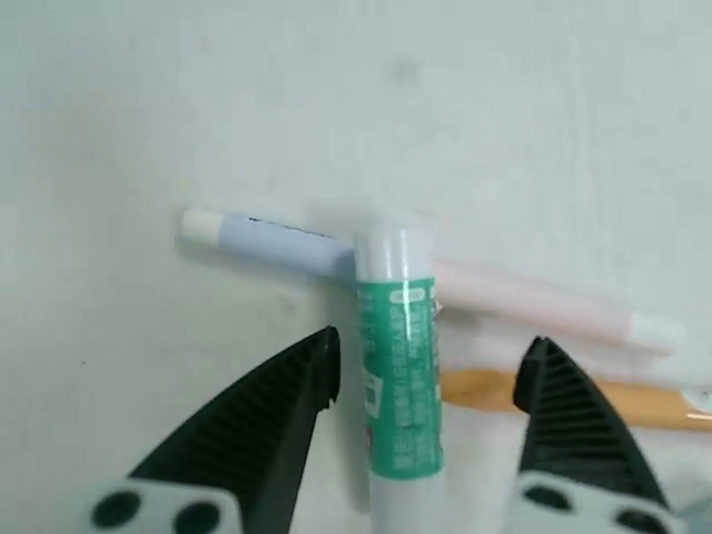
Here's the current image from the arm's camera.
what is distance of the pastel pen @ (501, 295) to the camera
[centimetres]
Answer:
Around 14.8 centimetres.
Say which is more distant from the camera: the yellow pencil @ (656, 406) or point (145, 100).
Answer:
Farther: point (145, 100)
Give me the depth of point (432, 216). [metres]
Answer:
Maybe 0.160 metres.
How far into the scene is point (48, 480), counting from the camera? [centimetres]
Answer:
15.5 centimetres or so.
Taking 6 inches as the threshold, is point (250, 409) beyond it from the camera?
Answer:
no
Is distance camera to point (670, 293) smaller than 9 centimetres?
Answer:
no
